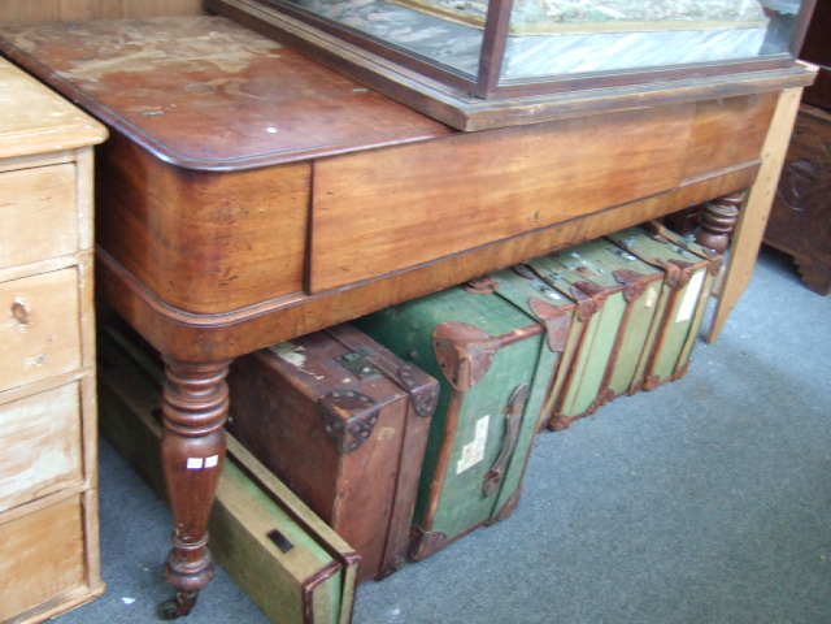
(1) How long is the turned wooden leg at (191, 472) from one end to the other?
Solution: 0.43 metres.
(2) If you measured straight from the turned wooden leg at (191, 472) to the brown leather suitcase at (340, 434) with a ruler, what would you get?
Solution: 0.27 metres.
